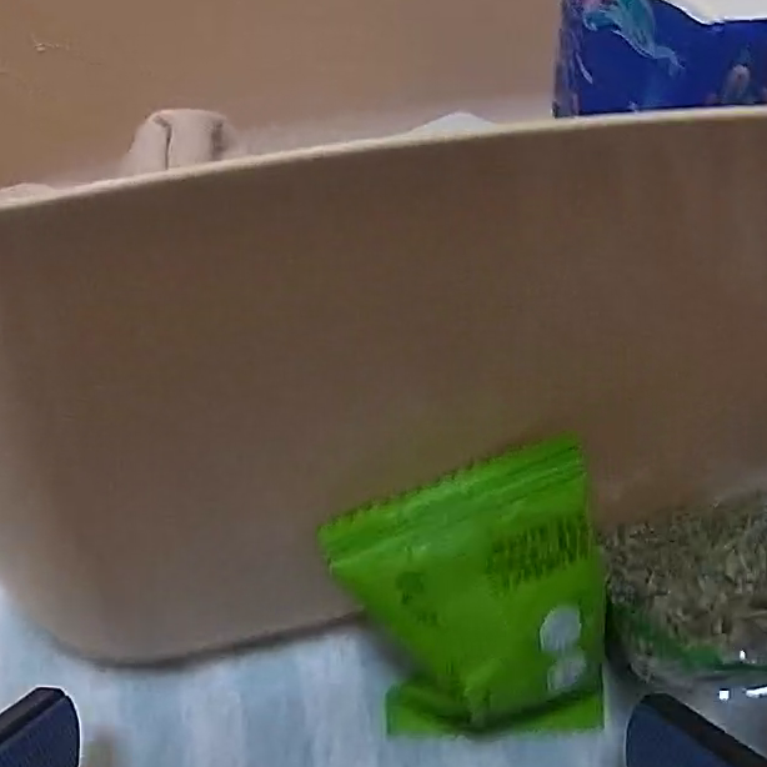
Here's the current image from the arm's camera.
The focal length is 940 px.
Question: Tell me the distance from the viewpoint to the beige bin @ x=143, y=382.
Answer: The beige bin @ x=143, y=382 sits about 4.7 inches away.

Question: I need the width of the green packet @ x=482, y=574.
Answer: It measures about 1.6 inches.

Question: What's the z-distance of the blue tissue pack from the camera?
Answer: Estimated at 8.2 inches.

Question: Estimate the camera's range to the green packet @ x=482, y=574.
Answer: Approximately 6.0 inches.

